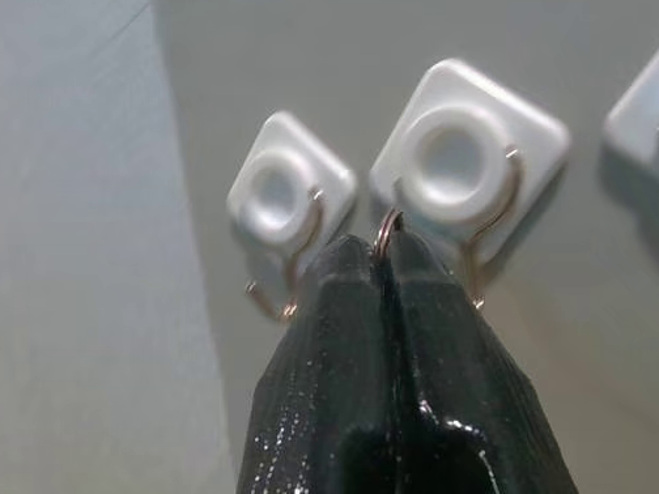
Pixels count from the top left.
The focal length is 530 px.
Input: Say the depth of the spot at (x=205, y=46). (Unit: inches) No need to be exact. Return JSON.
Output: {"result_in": 7}
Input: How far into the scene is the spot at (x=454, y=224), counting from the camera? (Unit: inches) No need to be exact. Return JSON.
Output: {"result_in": 5}
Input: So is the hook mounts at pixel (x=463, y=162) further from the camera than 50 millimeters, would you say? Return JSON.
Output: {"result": true}
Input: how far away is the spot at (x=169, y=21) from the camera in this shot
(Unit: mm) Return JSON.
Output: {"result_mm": 190}
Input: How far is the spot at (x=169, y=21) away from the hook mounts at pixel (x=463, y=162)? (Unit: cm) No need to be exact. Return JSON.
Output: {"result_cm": 13}
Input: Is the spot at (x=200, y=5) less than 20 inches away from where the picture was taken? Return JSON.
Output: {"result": true}
